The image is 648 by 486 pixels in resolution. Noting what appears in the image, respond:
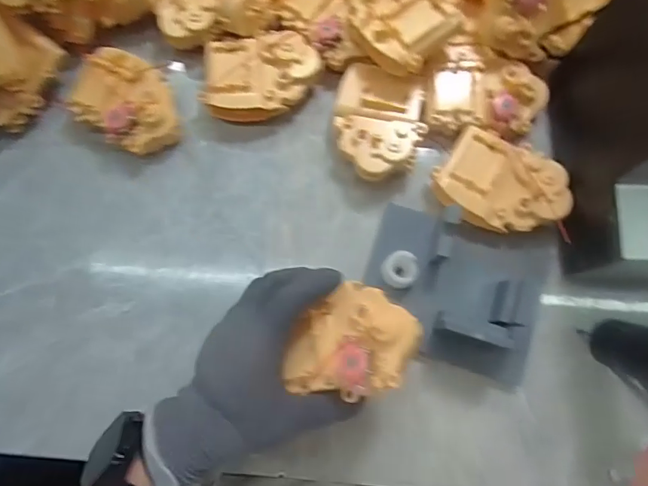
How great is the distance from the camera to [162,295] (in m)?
0.368

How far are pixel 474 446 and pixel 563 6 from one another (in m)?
0.343

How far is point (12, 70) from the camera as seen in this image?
0.361 metres

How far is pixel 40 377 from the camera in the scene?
13.59 inches

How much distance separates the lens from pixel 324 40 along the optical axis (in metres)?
0.381

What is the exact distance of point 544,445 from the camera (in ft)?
1.100

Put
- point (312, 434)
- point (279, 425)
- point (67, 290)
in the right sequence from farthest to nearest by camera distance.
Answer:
point (67, 290) → point (312, 434) → point (279, 425)

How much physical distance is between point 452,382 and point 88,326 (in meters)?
0.295

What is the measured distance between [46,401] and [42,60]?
282 mm

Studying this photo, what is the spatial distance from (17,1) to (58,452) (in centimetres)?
34.9

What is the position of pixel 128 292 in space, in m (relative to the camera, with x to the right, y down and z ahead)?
(-0.163, 0.041, 0.369)

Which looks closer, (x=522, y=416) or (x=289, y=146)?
(x=522, y=416)

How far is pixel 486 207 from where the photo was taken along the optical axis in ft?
1.128

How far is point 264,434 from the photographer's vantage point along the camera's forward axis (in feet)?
0.901

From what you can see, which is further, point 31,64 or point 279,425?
point 31,64

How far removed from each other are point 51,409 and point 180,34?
324 mm

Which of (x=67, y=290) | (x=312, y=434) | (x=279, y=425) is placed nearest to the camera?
(x=279, y=425)

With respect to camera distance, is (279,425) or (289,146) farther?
(289,146)

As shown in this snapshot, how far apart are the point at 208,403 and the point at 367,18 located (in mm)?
308

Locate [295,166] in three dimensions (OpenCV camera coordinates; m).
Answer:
(-0.025, -0.067, 0.390)

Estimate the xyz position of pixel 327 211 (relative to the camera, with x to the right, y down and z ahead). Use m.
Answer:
(0.003, -0.027, 0.384)

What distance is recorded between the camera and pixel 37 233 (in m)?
0.382

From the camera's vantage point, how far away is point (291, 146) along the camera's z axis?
394mm
